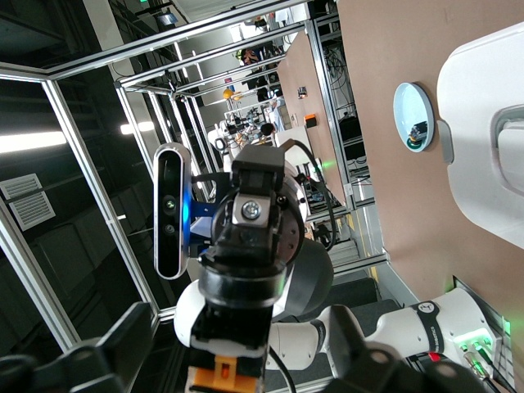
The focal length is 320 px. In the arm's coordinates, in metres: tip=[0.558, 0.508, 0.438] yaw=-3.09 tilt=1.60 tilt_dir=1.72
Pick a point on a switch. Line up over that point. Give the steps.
Switch: at (232, 372)
Spot straight below the gripper: right of the picture
Error right in the picture ≈ 0.088 m (measured in the arm's xy plane; from this camera angle, the point appears left of the landing spot)
Error up in the picture ≈ -0.067 m
Picture right, in the arm's axes = (cos(yaw), sin(yaw)) = (cos(-3.09), sin(-3.09)) = (-0.999, -0.052)
Picture up, in the arm's axes = (-sin(yaw), cos(yaw)) = (0.052, -0.999)
Move = error right · picture right + error up · picture up = 0.088 · (-0.999, -0.052) + (-0.067) · (0.052, -0.999) = (-0.091, 0.062) m
Target = tip + move = (0.558, 0.508) + (-0.091, 0.062) = (0.467, 0.570) m
Length of the move = √((-0.091)² + 0.062²) = 0.110 m
Already lined up (within 0.02 m)? 0.110 ≥ 0.02, so no
